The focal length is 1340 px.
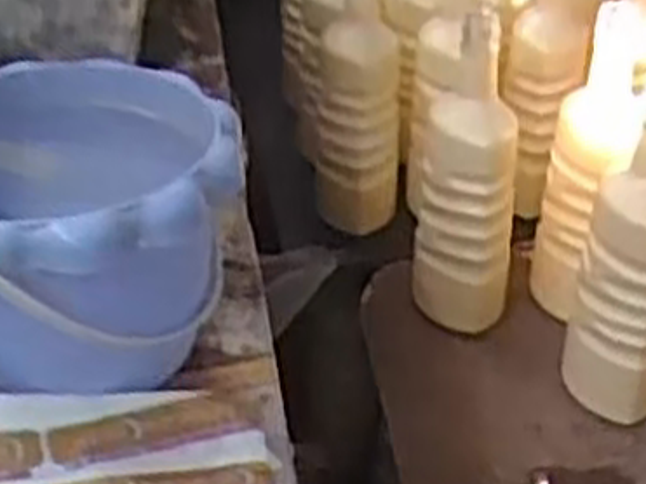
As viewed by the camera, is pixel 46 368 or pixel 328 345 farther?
pixel 328 345

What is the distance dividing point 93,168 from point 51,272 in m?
0.135

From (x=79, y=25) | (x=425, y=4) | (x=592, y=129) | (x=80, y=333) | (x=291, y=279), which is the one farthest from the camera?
(x=425, y=4)

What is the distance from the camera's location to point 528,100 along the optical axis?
3.933 ft

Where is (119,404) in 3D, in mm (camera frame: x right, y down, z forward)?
(-86, 68, 562)

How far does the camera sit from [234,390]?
1.935 feet

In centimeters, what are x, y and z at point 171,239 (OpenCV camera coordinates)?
(-5.9, -0.1, 52.1)

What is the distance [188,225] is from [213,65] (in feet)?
1.222

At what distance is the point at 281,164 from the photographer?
4.107 ft

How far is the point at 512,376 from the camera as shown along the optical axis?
1047 millimetres

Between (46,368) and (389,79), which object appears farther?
(389,79)

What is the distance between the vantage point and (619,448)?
989mm

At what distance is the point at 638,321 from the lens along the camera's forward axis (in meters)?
0.946

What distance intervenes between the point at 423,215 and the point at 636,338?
0.219m

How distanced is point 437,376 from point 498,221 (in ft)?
0.440

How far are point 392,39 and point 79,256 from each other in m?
0.813

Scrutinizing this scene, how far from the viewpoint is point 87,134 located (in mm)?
626

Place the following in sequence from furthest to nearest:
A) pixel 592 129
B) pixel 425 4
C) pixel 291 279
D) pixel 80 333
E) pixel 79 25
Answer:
pixel 425 4 > pixel 592 129 > pixel 291 279 > pixel 79 25 > pixel 80 333

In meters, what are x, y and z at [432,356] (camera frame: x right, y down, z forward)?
(0.089, 0.093, 1.085)

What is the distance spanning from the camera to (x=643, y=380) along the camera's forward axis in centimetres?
98.3

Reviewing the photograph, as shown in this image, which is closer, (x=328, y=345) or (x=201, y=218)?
(x=201, y=218)

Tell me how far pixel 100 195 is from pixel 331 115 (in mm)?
629

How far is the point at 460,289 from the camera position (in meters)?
1.093
